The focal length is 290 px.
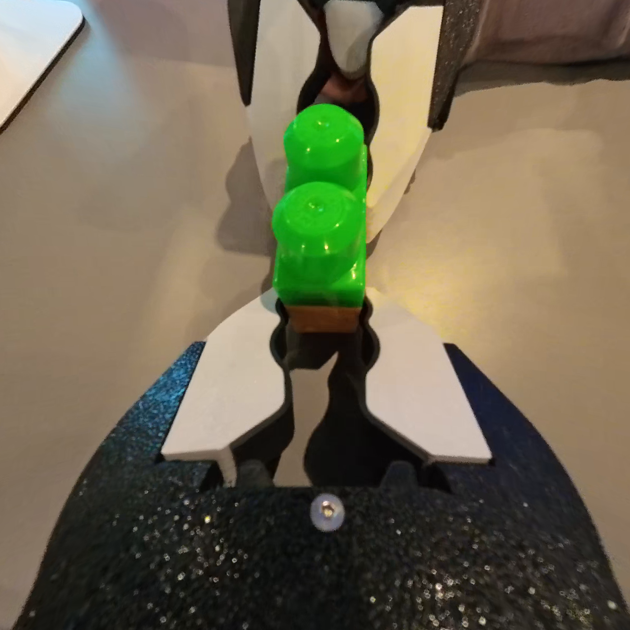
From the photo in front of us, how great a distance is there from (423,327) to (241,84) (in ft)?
0.423

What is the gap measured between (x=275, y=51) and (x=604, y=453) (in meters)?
0.224

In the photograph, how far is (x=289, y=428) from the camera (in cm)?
7.7

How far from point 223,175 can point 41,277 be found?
4.74 inches

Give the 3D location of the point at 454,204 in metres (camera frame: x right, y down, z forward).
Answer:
(0.085, -0.066, 0.170)

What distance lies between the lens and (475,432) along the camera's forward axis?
66 mm

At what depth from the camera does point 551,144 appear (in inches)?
7.06

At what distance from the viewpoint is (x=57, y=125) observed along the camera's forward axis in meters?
0.211

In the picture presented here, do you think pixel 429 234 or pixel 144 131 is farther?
pixel 144 131

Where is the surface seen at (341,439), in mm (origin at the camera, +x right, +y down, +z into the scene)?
(12, 57, 133)

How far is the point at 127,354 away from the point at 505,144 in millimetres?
258

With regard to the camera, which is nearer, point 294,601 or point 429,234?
point 294,601

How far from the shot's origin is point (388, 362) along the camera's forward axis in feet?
0.280

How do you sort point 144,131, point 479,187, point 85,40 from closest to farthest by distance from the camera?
point 479,187
point 144,131
point 85,40

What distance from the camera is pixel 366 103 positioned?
19.6 cm

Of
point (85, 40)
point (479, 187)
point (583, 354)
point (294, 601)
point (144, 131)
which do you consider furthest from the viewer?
point (85, 40)

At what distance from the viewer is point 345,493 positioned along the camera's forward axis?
0.172ft

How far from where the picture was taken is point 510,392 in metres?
0.135

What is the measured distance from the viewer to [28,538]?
0.129 m

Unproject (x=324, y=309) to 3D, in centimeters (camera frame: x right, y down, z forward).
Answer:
(0.4, -0.2, 11.0)

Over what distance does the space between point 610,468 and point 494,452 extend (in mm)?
114

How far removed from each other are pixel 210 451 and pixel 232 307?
4.02 inches

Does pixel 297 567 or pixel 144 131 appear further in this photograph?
pixel 144 131
